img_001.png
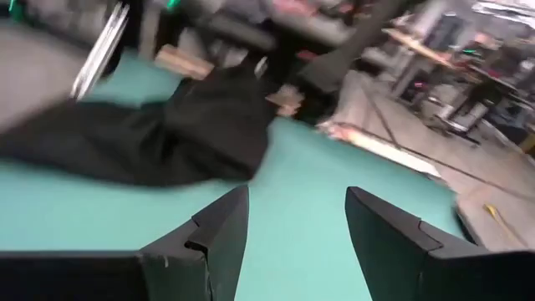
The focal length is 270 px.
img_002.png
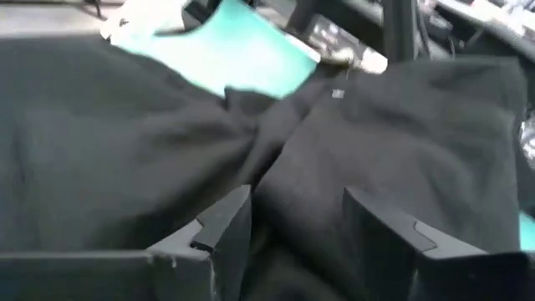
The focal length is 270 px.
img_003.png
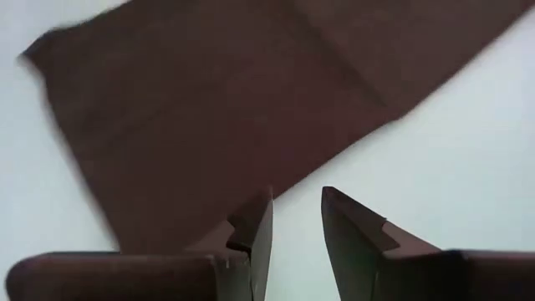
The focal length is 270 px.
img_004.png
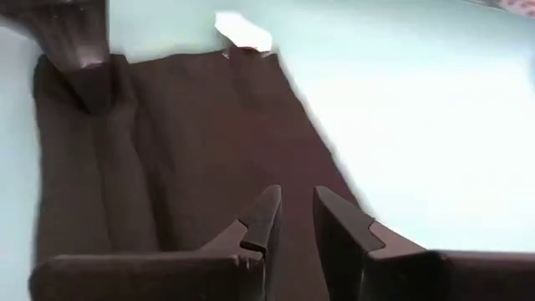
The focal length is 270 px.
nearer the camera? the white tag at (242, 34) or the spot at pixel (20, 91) the spot at pixel (20, 91)
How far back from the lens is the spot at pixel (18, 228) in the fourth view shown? 15.3 cm
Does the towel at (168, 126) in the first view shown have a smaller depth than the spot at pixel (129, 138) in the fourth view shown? no
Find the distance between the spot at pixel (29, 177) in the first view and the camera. 32.4 cm
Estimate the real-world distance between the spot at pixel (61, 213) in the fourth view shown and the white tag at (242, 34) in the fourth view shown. 21.6 cm
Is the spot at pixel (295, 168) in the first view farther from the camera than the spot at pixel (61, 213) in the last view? yes
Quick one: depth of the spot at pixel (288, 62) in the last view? 26.7 cm
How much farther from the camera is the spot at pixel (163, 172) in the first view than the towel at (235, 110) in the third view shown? 15.9 cm
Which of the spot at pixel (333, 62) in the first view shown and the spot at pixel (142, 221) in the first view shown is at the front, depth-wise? the spot at pixel (142, 221) in the first view shown
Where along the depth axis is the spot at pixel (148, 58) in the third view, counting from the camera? 24.9 cm
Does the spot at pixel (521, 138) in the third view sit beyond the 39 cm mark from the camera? no
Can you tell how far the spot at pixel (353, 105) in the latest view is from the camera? 25.3 cm
